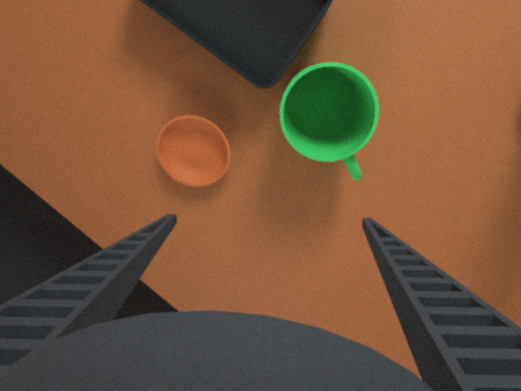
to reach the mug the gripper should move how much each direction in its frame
53 mm right; 28 mm up; 183 mm forward
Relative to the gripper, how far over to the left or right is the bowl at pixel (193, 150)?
102 mm left
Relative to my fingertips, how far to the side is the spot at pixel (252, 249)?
40 mm left
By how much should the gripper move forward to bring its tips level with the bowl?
186 mm
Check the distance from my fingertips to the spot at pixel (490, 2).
307 mm
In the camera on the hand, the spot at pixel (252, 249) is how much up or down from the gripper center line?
150 mm down
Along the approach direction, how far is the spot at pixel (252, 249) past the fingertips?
191 mm
